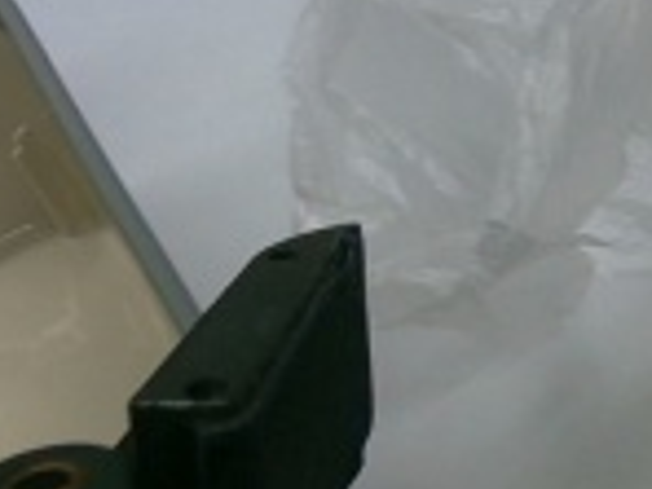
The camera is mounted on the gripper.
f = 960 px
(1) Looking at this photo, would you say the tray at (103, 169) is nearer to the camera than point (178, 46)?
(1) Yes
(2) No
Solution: 1
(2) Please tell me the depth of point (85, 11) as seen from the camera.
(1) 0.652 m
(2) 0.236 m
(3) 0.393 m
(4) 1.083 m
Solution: 3
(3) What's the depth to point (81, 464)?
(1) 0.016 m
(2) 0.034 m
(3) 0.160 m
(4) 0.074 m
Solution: 4
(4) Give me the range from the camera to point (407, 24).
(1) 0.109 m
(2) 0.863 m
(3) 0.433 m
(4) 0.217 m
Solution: 4
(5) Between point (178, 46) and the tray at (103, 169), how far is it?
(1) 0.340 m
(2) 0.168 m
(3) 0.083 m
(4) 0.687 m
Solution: 2
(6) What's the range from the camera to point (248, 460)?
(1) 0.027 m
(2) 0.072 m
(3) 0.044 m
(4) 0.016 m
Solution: 2
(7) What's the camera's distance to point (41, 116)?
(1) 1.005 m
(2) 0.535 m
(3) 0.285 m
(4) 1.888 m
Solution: 3
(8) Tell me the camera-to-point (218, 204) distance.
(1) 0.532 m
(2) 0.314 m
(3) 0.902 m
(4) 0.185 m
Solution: 2
